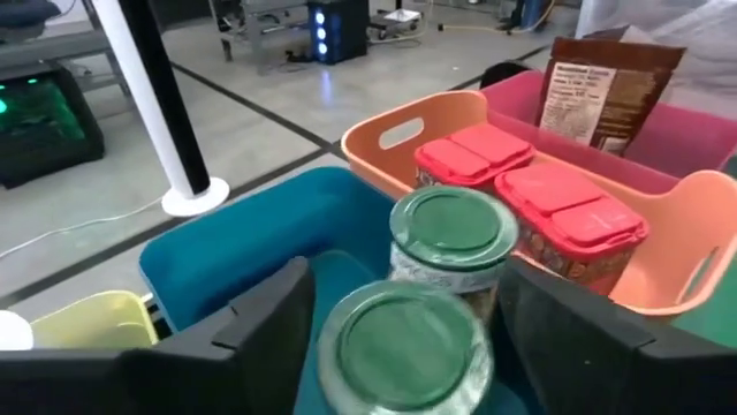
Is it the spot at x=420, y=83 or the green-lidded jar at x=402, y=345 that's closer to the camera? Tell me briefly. Closer: the green-lidded jar at x=402, y=345
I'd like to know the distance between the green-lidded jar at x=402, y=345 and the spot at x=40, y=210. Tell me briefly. Close to 7.7 ft.
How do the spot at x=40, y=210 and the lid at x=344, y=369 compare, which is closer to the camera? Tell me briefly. The lid at x=344, y=369 sits closer.
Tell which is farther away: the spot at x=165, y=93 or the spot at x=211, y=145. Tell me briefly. The spot at x=211, y=145.
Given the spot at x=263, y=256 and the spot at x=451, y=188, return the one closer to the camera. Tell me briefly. The spot at x=451, y=188, it seems.
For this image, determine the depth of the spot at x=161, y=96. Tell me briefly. It's roughly 4.9 ft from the lens.
